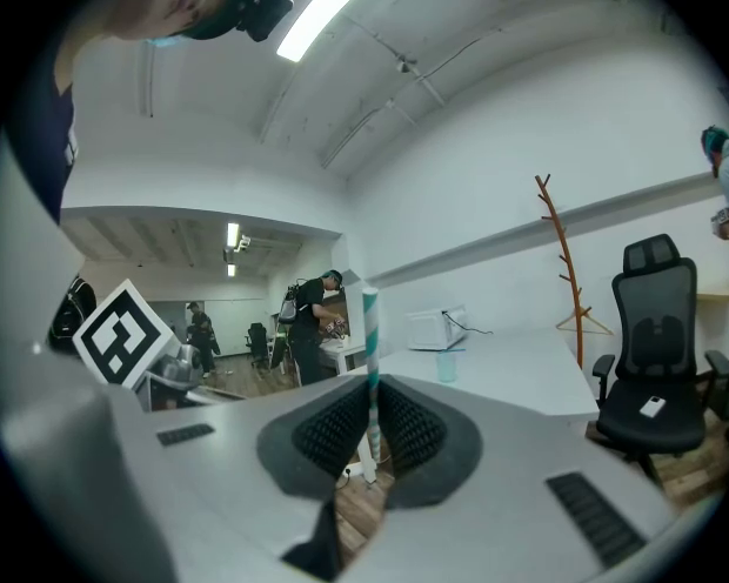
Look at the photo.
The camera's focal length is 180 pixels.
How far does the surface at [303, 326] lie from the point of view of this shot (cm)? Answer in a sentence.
The surface at [303, 326] has a depth from the camera of 154.8 cm.
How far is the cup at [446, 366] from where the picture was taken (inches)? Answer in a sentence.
The distance between the lens and the cup at [446, 366] is 22.8 in.
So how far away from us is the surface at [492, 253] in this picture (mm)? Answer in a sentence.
The distance from the camera to the surface at [492, 253] is 1211 mm.
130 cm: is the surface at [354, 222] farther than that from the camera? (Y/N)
Y
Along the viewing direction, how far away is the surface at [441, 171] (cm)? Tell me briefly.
The surface at [441, 171] sits 136.3 cm from the camera.
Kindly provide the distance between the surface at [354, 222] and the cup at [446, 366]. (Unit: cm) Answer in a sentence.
A straight line from the surface at [354, 222] to the cup at [446, 366] would be 213.3 cm long.
